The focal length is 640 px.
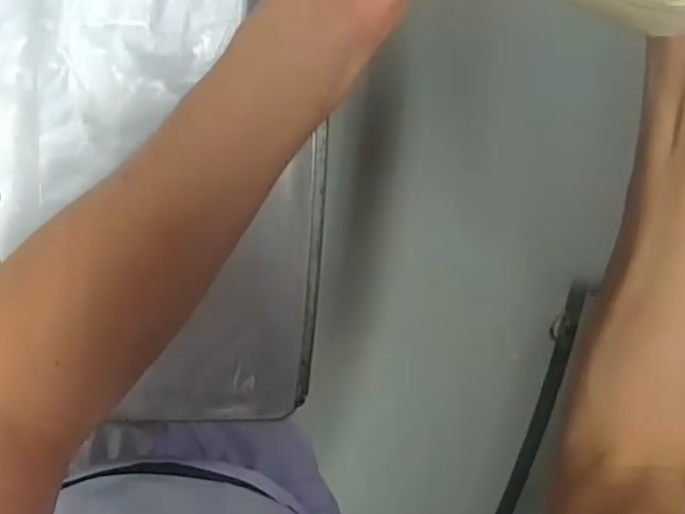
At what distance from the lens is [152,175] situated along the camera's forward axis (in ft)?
0.842

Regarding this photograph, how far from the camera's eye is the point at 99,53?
13.77 inches

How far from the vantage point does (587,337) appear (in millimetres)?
365

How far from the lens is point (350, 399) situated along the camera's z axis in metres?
1.486

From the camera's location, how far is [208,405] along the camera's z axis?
42.9cm

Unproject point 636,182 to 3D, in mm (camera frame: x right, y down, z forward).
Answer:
(175, -39, 339)

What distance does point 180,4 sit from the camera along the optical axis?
0.356 m

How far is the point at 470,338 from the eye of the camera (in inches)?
53.68

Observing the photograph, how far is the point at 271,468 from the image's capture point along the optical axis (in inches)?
21.81

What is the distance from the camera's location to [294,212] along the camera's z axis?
40.2 centimetres
